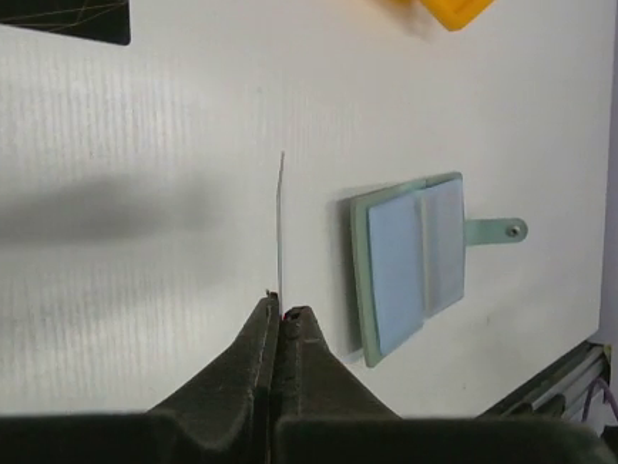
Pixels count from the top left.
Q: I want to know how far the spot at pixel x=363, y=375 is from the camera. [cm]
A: 36.4 cm.
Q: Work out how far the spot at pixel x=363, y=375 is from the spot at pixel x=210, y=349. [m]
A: 0.134 m.
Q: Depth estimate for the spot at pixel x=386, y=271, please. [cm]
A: 34.8 cm.
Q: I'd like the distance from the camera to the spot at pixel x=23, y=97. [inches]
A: 7.8 in.
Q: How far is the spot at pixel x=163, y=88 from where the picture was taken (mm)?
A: 240 mm.
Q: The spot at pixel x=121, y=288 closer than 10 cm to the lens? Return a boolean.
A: False
